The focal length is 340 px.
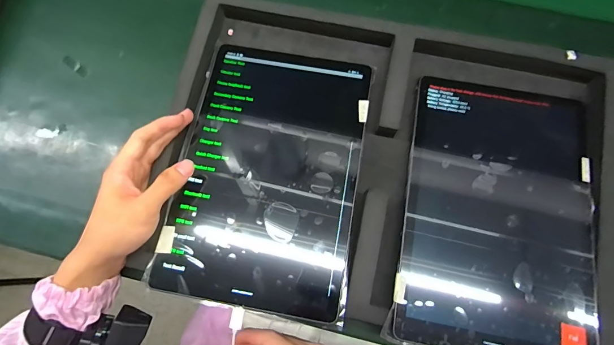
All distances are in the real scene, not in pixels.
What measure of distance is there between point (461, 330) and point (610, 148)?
0.224 meters

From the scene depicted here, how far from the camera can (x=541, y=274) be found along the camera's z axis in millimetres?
289

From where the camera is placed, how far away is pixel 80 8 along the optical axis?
0.396m

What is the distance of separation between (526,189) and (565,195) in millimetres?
35

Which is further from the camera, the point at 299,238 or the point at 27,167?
the point at 27,167

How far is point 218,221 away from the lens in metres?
0.306

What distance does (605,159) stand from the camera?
12.47 inches

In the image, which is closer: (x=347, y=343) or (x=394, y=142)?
(x=394, y=142)

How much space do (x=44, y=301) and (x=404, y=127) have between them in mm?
357

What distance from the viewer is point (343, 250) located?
0.298 meters

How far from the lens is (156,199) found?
278 mm

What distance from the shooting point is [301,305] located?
0.285 meters

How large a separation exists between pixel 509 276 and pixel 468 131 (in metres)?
0.138

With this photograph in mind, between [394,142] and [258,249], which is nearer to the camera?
[258,249]

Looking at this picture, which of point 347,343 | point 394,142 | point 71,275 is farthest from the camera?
point 347,343

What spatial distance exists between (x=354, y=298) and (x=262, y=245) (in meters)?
0.093

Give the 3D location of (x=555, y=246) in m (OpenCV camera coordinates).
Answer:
(0.217, 0.065, 0.292)

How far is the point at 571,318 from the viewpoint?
28.2cm

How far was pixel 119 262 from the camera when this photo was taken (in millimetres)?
303

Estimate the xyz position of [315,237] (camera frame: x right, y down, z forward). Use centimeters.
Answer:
(0.8, 5.9, 30.2)

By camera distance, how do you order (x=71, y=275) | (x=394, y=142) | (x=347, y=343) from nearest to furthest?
1. (x=71, y=275)
2. (x=394, y=142)
3. (x=347, y=343)

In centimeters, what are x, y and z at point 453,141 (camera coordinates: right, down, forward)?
(14.3, -3.1, 32.9)

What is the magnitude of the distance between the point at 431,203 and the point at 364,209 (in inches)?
2.48
